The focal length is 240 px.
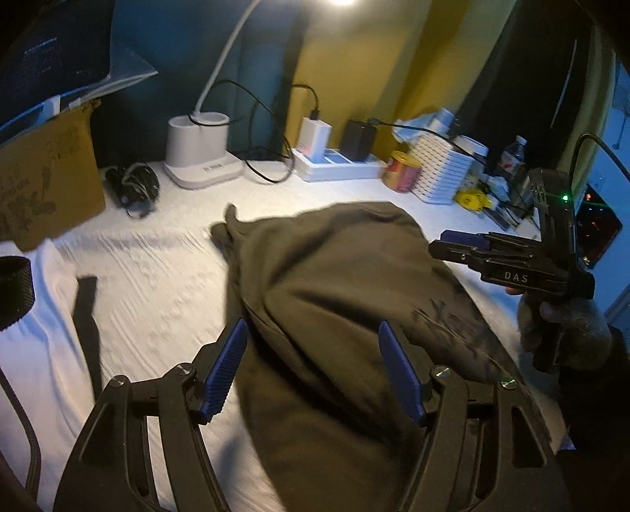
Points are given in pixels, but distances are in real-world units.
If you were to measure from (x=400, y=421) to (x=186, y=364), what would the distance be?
120mm

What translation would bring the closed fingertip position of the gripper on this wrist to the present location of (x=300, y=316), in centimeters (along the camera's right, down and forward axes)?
(-0.8, 0.1, 2.4)

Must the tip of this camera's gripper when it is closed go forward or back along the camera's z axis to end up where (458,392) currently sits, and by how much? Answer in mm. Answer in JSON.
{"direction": "back", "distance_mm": 71}

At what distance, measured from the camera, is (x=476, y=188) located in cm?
43.3

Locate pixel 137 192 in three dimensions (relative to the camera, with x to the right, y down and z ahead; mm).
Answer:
(-192, -74, 204)

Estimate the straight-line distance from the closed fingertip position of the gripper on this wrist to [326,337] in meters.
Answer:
0.02

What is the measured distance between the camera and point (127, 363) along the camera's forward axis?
4.62 inches

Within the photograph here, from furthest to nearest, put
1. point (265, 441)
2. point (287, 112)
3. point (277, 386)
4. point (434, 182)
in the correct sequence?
point (434, 182) → point (287, 112) → point (277, 386) → point (265, 441)

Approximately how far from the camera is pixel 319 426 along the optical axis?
126mm

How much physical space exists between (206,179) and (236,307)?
18.6cm

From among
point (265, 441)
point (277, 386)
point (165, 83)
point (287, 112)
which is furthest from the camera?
point (287, 112)

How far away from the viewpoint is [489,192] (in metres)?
0.44

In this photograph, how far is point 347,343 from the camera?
0.477 feet

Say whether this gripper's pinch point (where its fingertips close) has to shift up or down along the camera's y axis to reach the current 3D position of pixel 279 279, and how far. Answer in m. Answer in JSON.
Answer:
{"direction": "up", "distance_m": 0.021}

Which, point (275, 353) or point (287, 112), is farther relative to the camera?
point (287, 112)

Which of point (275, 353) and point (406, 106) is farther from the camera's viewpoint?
point (406, 106)

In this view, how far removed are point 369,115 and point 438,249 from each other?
28.3 centimetres

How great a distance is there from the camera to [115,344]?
12.2cm

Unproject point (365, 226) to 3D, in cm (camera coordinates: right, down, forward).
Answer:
(5.6, -3.7, 25.5)

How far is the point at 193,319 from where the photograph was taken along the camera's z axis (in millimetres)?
158

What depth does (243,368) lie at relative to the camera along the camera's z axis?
142mm

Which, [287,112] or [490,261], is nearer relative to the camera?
[490,261]

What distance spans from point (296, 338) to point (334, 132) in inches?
13.76

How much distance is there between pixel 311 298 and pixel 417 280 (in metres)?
0.12

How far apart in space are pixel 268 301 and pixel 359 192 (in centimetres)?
26.0

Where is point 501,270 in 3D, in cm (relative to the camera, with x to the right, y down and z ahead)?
(14.8, 0.8, 14.8)

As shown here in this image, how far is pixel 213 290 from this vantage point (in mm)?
180
